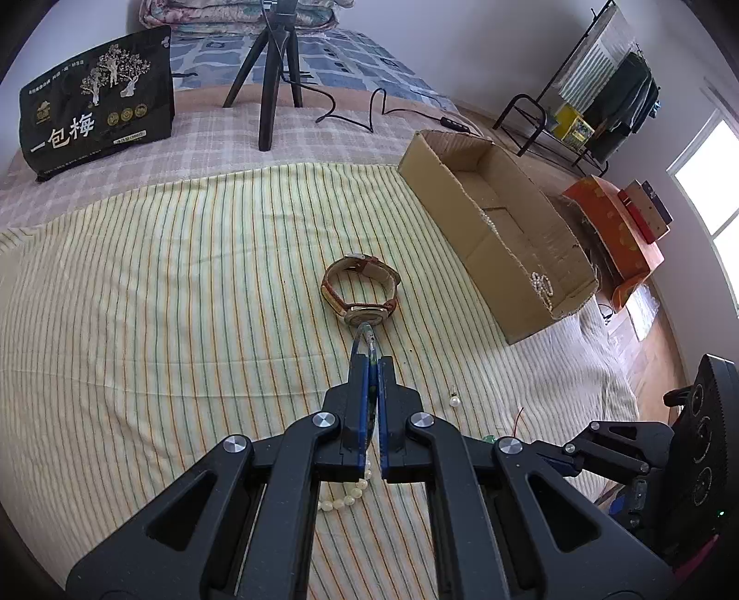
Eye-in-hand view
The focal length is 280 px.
Compute the depth of the point at (501, 315) in camera coordinates. Report lengths in cm. Leave out the unit. -> 25.9
What's the camera depth reading for the point at (421, 291)? Report lengths in cm. Leave out the unit. -> 25.0
Can you tell how far the point at (310, 310) is from the camera? Report lengths in cm. Leave out the unit. -> 20.9
which one is more distant the point at (260, 242) or the point at (225, 155) -> point at (225, 155)
Does the gap between the lens and the point at (560, 399) exceed 40cm? (Y/N) -> N
How far back from the lens is the point at (274, 199)? Report lengths in cm. Leave out the unit. -> 24.7
